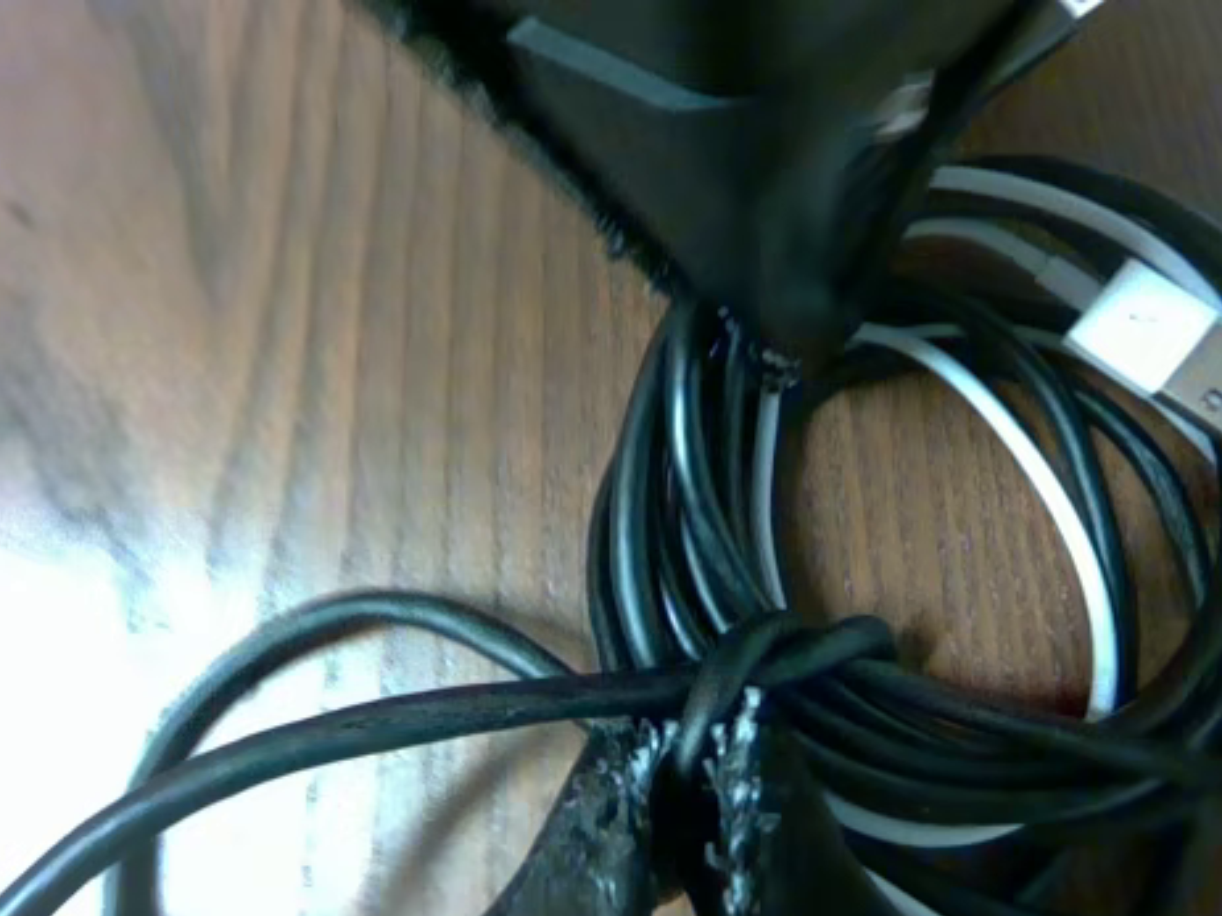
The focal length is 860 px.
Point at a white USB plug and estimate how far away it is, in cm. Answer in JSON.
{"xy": [1146, 333], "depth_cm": 10.9}
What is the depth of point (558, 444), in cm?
13.4
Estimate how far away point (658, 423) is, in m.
0.12
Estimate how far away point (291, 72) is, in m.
0.15
